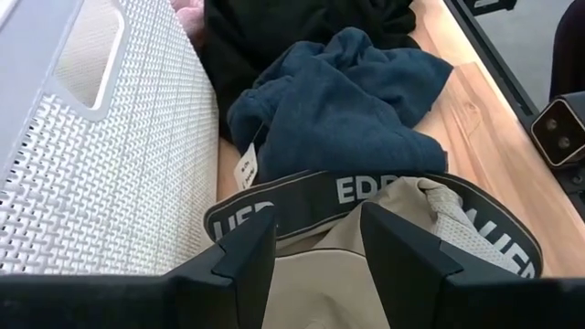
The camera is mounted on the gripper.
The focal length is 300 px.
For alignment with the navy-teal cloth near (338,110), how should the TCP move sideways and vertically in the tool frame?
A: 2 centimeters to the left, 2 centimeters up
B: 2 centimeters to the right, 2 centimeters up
B
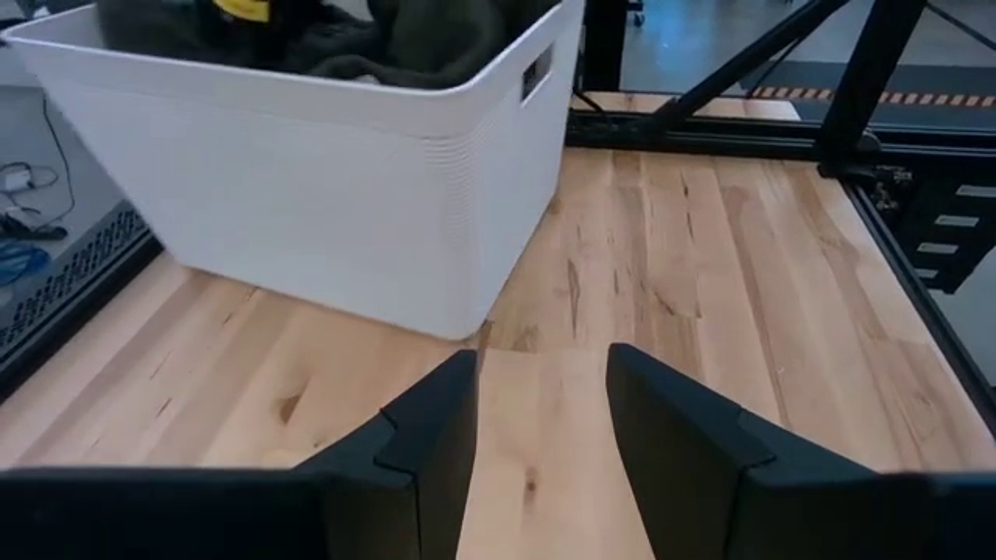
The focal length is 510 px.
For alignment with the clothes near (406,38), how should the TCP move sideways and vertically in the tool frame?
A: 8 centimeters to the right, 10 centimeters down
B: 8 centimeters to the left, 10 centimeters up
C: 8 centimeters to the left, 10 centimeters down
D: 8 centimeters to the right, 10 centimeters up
B
